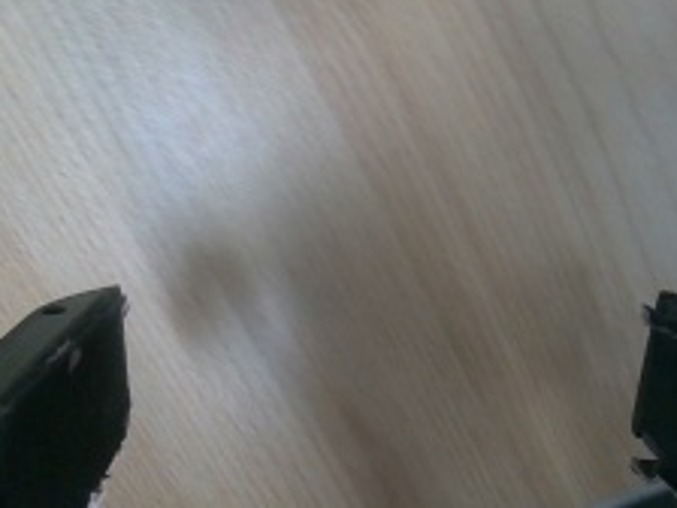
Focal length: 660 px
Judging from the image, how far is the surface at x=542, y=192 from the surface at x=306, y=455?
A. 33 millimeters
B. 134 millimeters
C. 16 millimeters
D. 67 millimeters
D.
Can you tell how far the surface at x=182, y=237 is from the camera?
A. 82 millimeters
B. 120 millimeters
B.
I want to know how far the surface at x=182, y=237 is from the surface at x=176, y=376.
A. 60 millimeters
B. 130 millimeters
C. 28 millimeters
C.
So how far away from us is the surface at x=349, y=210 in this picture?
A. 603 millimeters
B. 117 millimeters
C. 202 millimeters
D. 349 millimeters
B.
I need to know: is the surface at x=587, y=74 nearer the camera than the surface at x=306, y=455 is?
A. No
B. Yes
B.
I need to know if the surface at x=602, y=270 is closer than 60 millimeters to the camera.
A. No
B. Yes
A.
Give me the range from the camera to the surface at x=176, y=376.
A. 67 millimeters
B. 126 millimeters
B.
